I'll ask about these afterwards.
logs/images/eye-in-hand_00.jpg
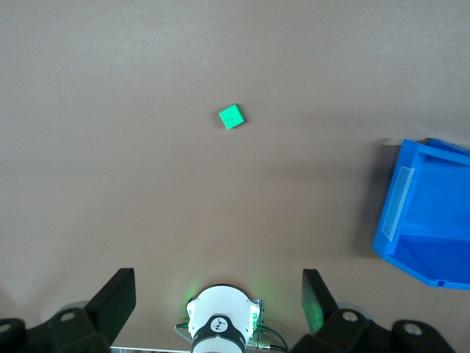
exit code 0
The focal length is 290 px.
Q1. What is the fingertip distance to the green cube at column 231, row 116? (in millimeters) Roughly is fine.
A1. ~409 mm.

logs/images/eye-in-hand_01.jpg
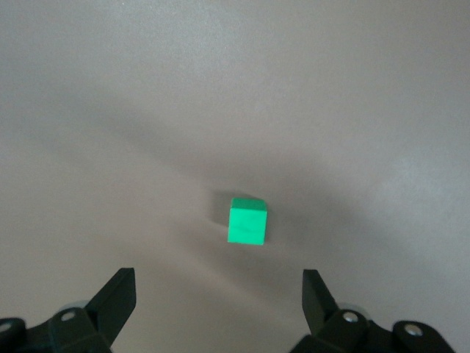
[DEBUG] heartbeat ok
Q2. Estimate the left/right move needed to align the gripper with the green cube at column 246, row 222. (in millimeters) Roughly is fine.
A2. 19 mm to the right.

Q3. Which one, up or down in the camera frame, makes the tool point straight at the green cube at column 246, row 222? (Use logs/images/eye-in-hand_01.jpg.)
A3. Up.

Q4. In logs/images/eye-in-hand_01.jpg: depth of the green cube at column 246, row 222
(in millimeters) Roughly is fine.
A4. ~256 mm.

